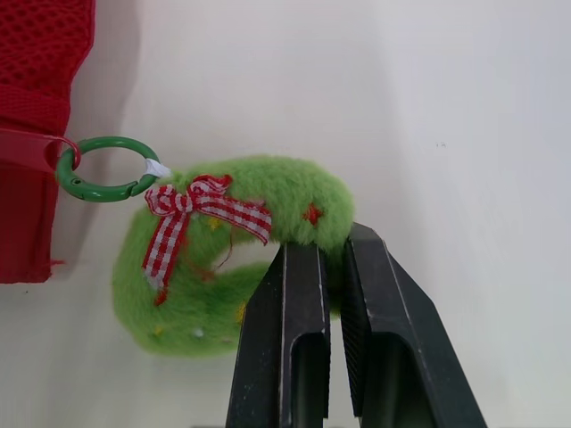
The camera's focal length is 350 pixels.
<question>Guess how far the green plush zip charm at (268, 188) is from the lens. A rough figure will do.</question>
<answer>9 cm.</answer>
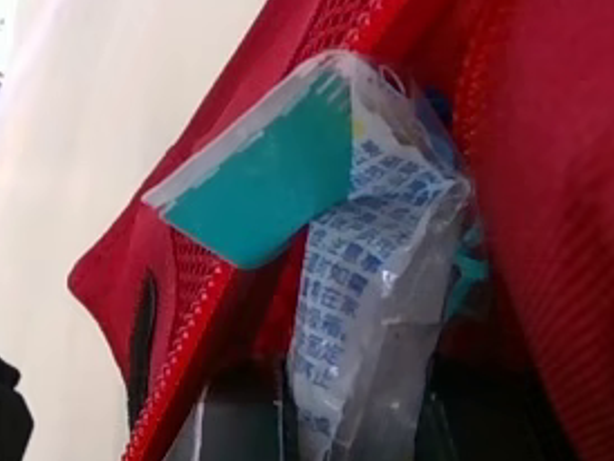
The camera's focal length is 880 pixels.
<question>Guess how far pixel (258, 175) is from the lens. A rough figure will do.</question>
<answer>8 cm.</answer>
